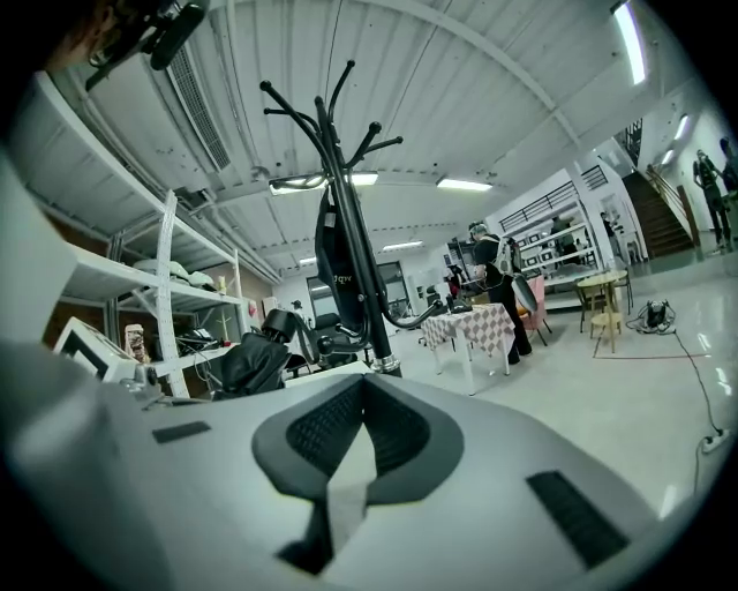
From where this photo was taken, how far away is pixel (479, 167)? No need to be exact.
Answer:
228 cm
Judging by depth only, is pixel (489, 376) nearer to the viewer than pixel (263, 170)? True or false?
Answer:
false
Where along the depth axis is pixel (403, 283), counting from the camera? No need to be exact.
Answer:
500 cm
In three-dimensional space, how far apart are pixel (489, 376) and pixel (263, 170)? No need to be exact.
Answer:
304 cm
